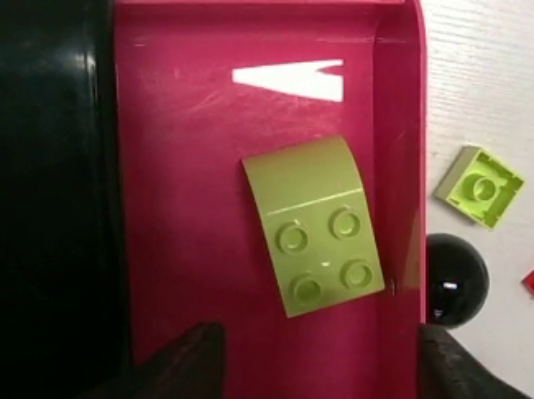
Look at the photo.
Sorting by position in the frame with the highest in the image listed first, which of the lime brick at pixel 308,186 or the black knob comes first? Format: JSON
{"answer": "the lime brick"}
Suppose someone exchanges the positions of the lime brick at pixel 308,186 and the black knob; where would the lime brick at pixel 308,186 sit relative to the black knob in the photo, left or right? Format: JSON
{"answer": "right"}
Suppose the black knob leans over sideways onto the lime brick at pixel 308,186. Which side of the black knob should be propped, right or left, camera's view? Format: JSON
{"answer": "left"}
Reading the picture downward from its upper edge, which comes last, the lime brick at pixel 308,186 or the black knob? Format: JSON
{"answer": "the black knob"}
